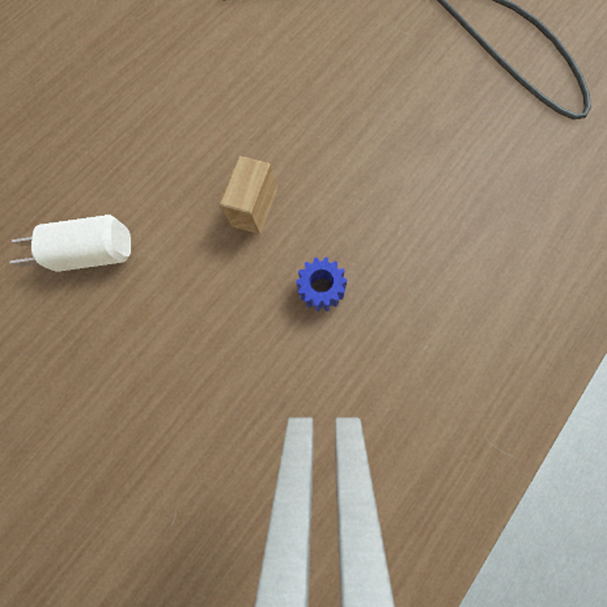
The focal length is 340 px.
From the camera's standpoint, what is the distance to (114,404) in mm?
191

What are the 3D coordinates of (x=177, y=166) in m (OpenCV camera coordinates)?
(-0.081, -0.089, 0.220)

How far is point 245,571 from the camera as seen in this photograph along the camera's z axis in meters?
0.170

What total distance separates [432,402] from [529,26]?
0.266 meters

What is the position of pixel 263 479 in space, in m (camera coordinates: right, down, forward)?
(-0.020, 0.088, 0.178)

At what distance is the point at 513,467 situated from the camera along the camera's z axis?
0.171 metres

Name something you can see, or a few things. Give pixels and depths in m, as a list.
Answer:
- gear [321, 274]: 0.190 m
- plug [77, 243]: 0.186 m
- block [249, 195]: 0.181 m

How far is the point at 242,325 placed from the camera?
0.195m

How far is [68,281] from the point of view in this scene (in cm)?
20.8

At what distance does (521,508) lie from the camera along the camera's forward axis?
974 millimetres

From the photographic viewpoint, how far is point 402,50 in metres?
0.229

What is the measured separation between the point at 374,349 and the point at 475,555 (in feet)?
0.344

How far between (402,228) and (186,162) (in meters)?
0.143

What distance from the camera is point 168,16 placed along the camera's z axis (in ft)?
0.815

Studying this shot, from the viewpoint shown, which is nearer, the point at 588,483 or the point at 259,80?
the point at 259,80

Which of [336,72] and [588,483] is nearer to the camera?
[336,72]

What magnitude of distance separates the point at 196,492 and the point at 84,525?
0.057m
